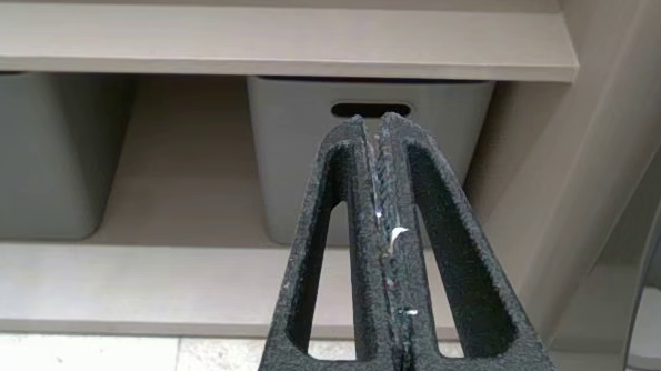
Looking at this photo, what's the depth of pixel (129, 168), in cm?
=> 99.5 centimetres
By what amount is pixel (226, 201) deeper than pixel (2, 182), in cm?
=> 15.0 centimetres
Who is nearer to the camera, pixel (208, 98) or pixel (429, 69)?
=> pixel (429, 69)
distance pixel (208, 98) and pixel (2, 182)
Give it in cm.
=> 35.2 centimetres
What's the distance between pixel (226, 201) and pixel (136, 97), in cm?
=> 24.2 centimetres
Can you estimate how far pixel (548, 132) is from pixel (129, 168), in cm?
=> 59.4 centimetres
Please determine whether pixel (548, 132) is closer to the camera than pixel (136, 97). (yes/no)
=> yes
